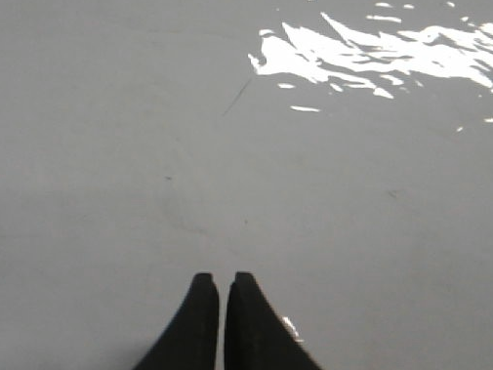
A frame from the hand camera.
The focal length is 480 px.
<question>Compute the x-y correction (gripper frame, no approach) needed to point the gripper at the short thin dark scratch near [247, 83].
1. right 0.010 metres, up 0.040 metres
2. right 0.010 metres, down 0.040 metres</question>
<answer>1.</answer>
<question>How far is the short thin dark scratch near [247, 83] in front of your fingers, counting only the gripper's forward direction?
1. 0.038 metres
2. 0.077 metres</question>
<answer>2.</answer>
